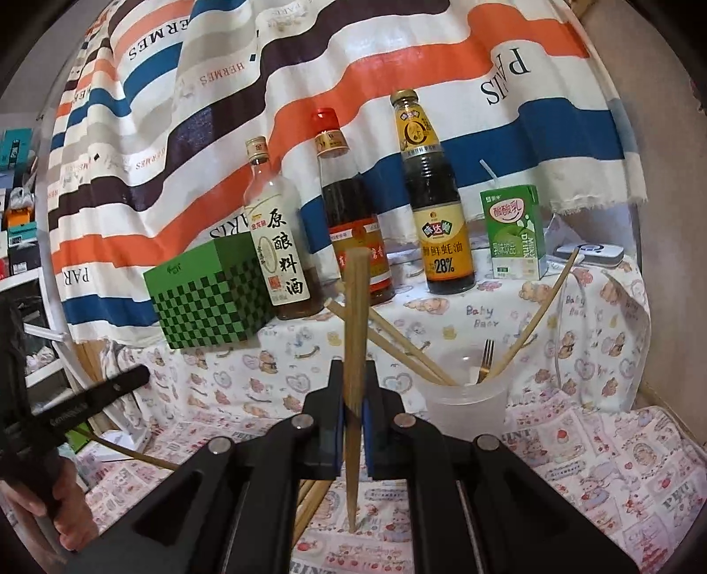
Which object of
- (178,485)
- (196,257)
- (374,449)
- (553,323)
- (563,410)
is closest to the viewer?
(178,485)

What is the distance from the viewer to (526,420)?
237 millimetres

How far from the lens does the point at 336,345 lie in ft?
1.03

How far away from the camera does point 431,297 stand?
0.961ft

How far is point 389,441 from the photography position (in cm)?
7.5

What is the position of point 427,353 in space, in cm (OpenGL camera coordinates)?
(8.7, -6.4, -29.8)

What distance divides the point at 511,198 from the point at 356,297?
0.861 ft

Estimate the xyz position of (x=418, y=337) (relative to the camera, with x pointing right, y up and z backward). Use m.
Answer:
(0.075, -0.044, -0.293)

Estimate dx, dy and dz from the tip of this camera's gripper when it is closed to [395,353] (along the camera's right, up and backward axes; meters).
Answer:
(0.033, -0.007, -0.077)

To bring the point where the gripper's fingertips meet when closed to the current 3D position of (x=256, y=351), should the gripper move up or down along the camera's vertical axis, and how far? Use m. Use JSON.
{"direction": "down", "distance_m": 0.035}

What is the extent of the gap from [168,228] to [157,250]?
0.174ft

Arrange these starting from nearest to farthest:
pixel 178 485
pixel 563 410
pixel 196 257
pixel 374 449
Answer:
pixel 178 485, pixel 374 449, pixel 563 410, pixel 196 257

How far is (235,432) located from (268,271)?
0.25 metres

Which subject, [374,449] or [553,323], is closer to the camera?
[374,449]

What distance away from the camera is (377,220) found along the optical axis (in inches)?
12.46

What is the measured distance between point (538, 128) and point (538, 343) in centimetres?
23.7

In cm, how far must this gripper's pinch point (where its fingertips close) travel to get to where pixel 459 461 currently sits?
7.2

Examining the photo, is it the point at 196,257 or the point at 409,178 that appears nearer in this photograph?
the point at 409,178

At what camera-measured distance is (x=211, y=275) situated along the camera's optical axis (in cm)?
29.7

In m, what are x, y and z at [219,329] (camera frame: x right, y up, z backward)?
(-0.171, -0.040, -0.321)

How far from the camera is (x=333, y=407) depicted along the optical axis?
88mm

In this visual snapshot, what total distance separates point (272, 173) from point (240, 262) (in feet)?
0.41

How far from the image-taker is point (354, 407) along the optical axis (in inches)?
3.73

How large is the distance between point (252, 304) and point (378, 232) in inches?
7.27

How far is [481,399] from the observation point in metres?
0.19

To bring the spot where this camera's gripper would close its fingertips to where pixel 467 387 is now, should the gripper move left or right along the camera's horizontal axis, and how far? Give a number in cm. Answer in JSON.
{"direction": "right", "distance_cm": 9.0}

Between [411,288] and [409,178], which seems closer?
[409,178]
